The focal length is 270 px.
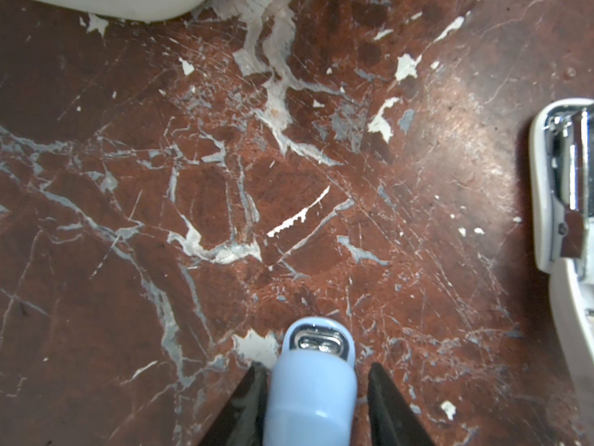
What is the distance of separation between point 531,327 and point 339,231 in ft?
0.26

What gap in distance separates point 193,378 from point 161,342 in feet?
0.07

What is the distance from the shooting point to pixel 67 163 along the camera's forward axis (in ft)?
0.43

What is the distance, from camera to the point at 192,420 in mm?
117

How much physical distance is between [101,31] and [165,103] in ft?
0.15

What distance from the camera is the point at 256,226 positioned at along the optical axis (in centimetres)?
11.5

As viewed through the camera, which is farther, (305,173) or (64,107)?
(64,107)

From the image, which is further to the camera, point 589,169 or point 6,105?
point 6,105

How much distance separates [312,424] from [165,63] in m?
0.14

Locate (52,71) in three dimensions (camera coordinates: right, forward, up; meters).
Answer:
(-0.114, 0.135, 0.066)

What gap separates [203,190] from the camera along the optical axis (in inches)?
4.71

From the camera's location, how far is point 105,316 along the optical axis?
0.13 metres

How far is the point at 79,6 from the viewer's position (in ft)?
0.39

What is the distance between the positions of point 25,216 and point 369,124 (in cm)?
16.3

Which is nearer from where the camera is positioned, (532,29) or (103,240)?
(532,29)

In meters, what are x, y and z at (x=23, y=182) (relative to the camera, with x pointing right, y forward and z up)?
(-0.128, 0.136, 0.018)

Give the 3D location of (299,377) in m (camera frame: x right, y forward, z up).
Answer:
(0.001, 0.072, -0.039)

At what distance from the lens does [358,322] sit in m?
0.11

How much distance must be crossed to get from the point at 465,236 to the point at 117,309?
5.95 inches

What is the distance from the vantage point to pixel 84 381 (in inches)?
5.00

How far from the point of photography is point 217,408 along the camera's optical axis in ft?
0.38
